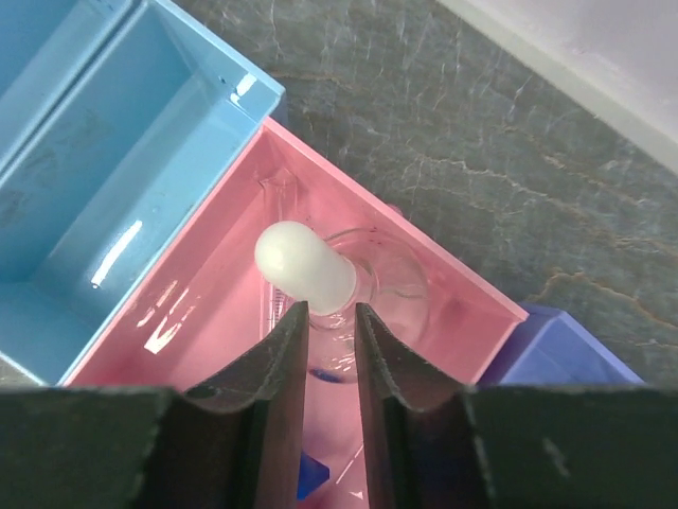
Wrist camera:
Operator: Which way, left or right, should you tell someone standing in front of the camera and facing it to turn so the pale blue bin near (149, 124) is straight ahead?
A) right
B) left
Robot: A
Operator: Turn this picture through a half turn: is the pale blue bin near (149, 124) then on the right or left of it?
A) left
B) right
Robot: B
Operator: If the image centre were the origin and the x-axis pointed right, would the pink bin near (189, 318)'s x value be positive or negative?
A) positive
B) negative
Robot: B
